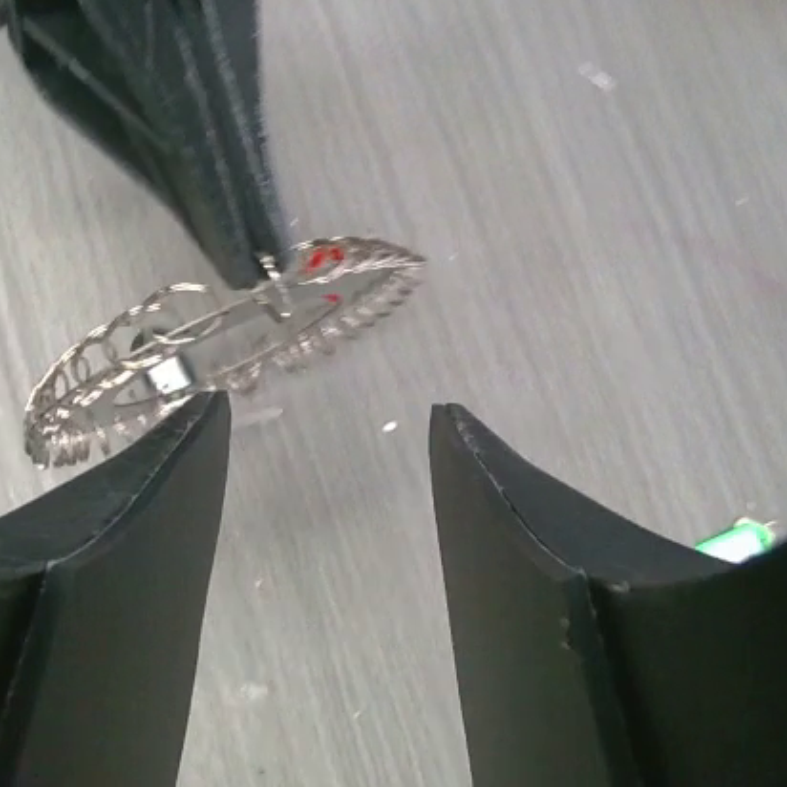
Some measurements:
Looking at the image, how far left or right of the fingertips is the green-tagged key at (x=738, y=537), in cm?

About 21.3 cm right, I think.

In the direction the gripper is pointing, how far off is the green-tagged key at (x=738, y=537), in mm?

Something like 85 mm.

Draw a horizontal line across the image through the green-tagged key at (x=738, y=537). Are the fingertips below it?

No.

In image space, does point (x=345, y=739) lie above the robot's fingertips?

No.

